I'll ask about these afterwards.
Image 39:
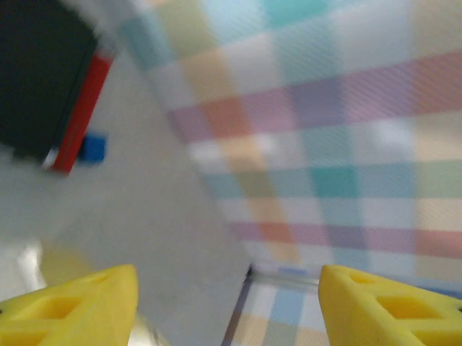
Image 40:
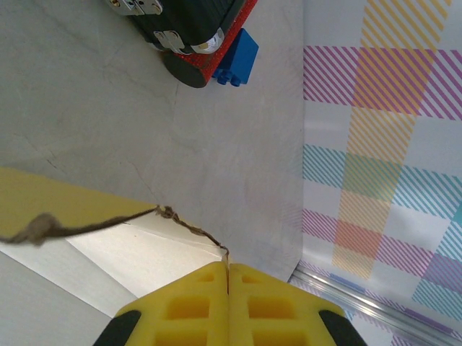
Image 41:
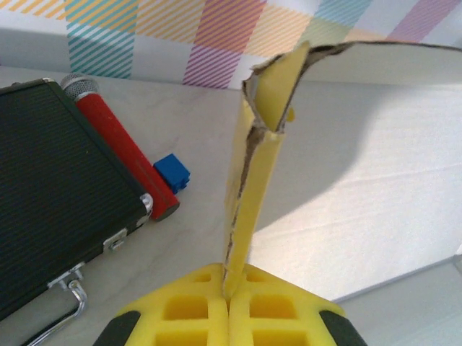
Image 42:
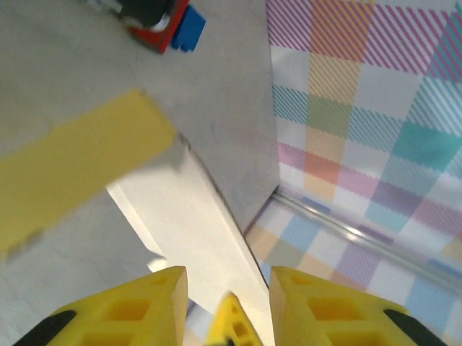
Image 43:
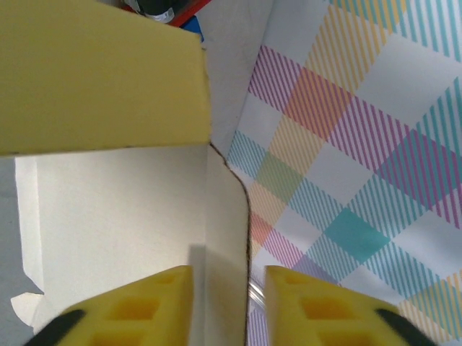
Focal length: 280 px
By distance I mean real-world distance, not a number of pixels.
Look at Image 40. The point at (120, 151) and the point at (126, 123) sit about 2.2 cm from each other.
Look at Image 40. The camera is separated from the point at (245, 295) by 7.0 cm.
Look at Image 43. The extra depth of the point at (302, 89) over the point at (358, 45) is 8.0 cm.
